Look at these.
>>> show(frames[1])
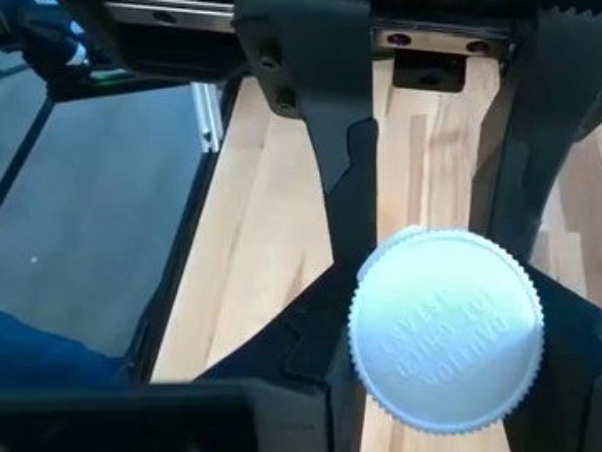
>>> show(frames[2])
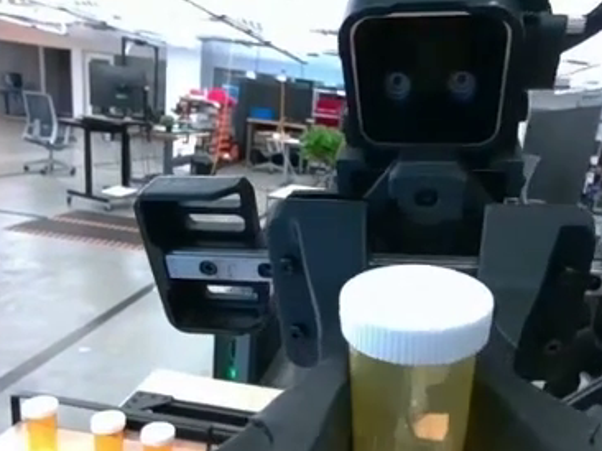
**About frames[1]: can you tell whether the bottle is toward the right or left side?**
right

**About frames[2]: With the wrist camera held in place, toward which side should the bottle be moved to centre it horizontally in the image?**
right

